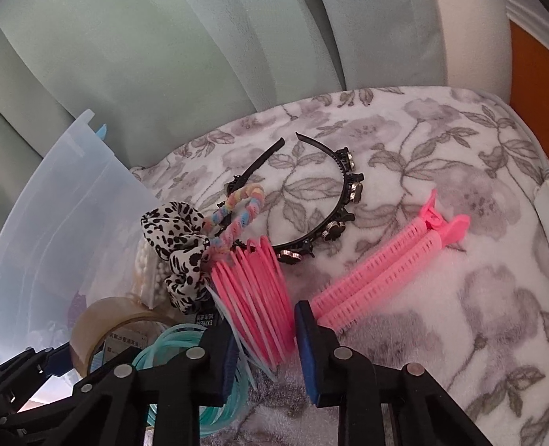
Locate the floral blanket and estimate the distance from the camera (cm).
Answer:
(459, 320), 9.6 cm

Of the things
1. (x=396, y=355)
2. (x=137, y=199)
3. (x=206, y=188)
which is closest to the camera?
(x=396, y=355)

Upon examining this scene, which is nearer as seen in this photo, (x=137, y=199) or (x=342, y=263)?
(x=342, y=263)

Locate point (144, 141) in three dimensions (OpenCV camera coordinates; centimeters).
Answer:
(-21.1, -13.9, 34.4)

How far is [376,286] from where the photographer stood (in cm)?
11.5

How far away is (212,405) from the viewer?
0.199ft

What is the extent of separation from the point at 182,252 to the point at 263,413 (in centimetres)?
10.9

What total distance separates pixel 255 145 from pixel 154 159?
0.226m

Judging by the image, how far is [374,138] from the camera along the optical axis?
7.89 inches

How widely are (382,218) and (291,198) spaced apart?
7.8 centimetres

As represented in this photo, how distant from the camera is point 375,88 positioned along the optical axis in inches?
9.16

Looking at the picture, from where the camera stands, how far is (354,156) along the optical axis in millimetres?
198

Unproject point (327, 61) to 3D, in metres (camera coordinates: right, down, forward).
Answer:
(0.058, -0.173, 0.213)

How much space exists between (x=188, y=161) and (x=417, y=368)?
36.3 centimetres

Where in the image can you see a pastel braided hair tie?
[242, 210]

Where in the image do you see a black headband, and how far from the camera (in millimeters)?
[343,200], 169 millimeters

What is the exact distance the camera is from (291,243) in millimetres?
164

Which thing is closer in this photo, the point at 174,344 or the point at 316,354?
the point at 316,354

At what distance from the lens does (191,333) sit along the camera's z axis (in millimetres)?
119

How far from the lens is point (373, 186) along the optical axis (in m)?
0.172

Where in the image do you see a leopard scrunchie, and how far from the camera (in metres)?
[178, 257], 0.128 metres
